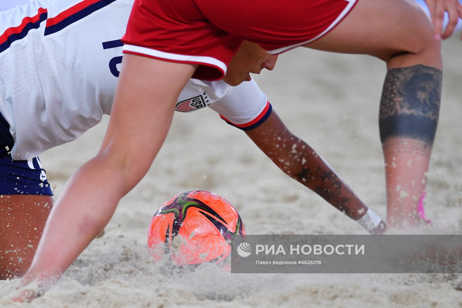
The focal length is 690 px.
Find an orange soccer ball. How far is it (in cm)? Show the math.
Location: (194, 228)
Edges: (147, 237), (241, 220)
Apparent span = √((241 − 147)² + (237 − 220)²) = 96 px
True span ≈ 21.6 cm
Distance = focal length × true span / apparent span = 690 × 21.6 / 96 = 155.3 cm
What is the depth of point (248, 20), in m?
1.140
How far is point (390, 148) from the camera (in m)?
1.223
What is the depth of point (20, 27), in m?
1.545
